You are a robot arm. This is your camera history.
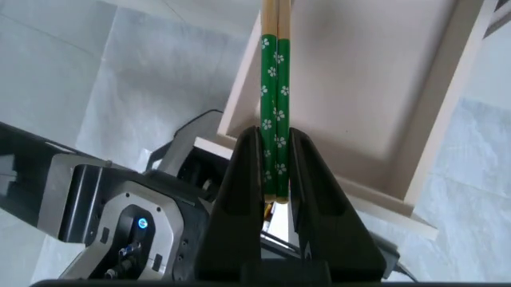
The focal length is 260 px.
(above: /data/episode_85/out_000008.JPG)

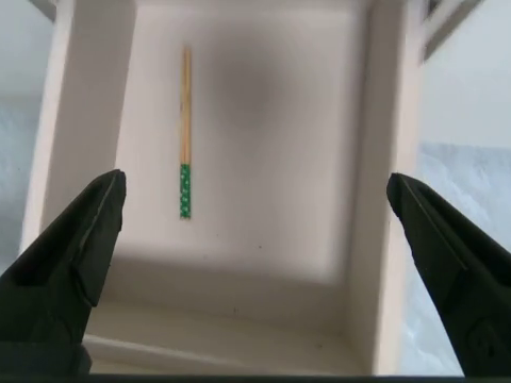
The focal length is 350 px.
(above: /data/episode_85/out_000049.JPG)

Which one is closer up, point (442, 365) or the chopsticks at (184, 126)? chopsticks at (184, 126)
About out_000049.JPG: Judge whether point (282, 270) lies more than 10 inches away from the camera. yep
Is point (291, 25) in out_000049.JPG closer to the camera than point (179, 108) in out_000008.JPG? yep
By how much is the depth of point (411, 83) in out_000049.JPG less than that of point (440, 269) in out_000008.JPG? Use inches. 19.7
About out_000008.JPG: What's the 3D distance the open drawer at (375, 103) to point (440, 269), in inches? 26.4
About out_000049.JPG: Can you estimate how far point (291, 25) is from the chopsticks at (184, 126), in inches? 7.8
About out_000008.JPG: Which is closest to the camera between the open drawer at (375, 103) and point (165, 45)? open drawer at (375, 103)
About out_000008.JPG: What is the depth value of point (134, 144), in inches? 46.7
